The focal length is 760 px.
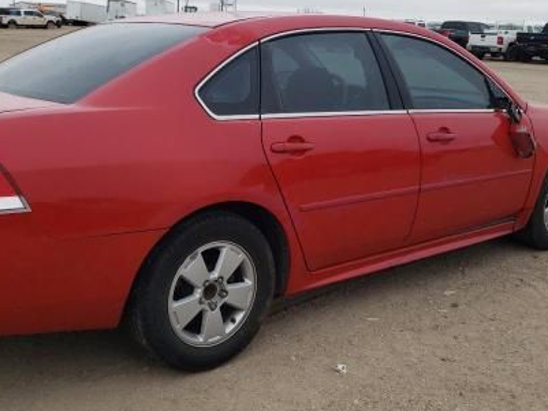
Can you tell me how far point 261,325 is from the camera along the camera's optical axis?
3.76m

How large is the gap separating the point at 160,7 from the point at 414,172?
219 feet

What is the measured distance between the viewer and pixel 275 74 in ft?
11.2

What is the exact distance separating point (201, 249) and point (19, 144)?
843 millimetres

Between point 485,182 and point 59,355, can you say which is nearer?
point 59,355

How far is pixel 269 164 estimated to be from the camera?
10.7 feet

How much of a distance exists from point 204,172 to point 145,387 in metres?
0.91

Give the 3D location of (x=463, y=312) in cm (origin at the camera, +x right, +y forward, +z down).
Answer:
(99, 401, 56)

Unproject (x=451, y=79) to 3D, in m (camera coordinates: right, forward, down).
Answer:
(0.99, 4.27, -0.70)

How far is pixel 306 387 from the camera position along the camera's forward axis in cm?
318

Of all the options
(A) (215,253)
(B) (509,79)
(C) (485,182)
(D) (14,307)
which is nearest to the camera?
(D) (14,307)

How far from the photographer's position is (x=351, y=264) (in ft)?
12.5

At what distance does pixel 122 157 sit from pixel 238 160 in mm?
531

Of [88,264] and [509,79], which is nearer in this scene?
[88,264]

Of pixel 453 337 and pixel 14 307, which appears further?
pixel 453 337

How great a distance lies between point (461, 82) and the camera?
14.2ft

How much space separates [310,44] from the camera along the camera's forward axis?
12.0 feet

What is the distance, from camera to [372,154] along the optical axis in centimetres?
366

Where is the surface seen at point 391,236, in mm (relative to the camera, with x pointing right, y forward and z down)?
(598, 3910, 160)

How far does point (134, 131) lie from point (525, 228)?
3.03 metres

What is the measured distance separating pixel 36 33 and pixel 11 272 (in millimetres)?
46056

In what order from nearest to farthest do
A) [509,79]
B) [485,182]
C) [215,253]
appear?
1. [215,253]
2. [485,182]
3. [509,79]

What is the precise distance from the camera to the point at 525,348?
3.60 m
